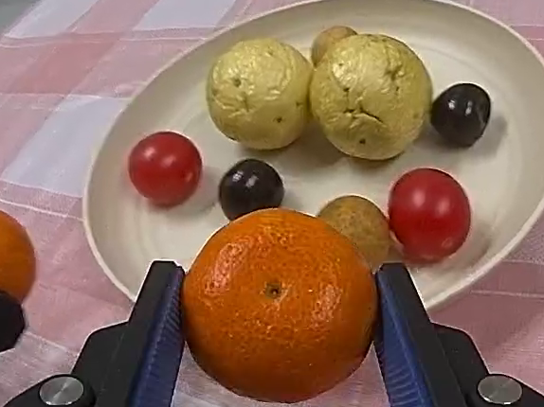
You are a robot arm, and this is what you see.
Question: I'm curious, is the red cherry tomato at <426, 204> wider than 5.1 cm? Reply YES or NO.
Answer: NO

Question: The location of the plate at <511, 174>: how do I move the red cherry tomato at <426, 204> there, using the camera's left/right, up/down and forward/back? (Unit: cm)
Answer: 4.1 cm to the right; 0.7 cm up; 2.8 cm forward

